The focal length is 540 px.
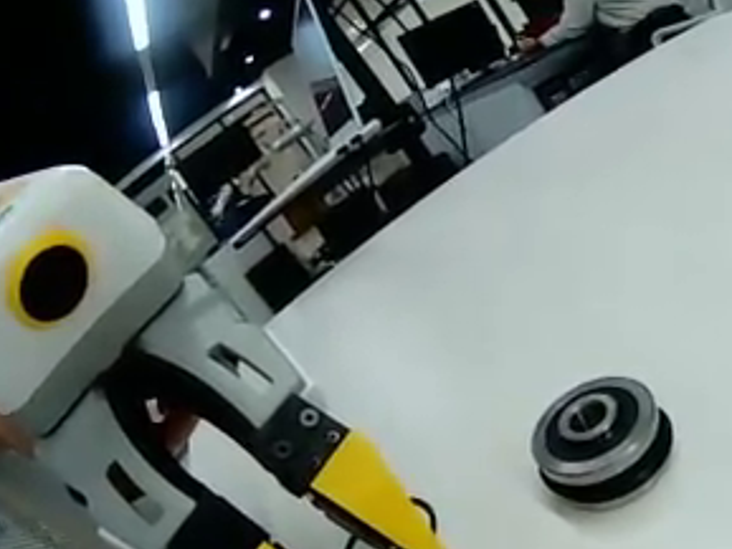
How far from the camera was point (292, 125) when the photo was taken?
4501 mm

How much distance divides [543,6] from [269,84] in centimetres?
271.3

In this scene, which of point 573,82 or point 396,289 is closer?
point 396,289

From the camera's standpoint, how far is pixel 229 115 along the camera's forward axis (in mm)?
4831

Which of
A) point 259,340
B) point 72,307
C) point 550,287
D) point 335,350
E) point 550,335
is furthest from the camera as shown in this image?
point 335,350

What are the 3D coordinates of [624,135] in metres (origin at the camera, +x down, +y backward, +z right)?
(-0.140, -0.452, 0.236)

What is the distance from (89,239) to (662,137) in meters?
0.418

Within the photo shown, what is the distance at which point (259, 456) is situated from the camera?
14.6 centimetres

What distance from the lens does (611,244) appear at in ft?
0.925

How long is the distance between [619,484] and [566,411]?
1.25 inches

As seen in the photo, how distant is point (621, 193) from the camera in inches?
13.18

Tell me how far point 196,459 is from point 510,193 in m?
0.365

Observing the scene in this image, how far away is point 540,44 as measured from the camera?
211.6 cm

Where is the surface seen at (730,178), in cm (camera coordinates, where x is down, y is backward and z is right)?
(-6.6, -26.0, 20.9)

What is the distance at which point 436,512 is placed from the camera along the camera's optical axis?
183mm

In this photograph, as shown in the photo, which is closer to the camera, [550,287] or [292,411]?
[292,411]

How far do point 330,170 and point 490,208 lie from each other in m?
0.331

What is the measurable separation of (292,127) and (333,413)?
4.358 m

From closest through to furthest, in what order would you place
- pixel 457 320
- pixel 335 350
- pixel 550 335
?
pixel 550 335, pixel 457 320, pixel 335 350

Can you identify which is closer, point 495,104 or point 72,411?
point 72,411

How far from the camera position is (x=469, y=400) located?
0.769 ft

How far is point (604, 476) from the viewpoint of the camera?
0.130m

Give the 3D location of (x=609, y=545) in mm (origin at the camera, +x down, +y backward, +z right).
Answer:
(74, -124, 67)
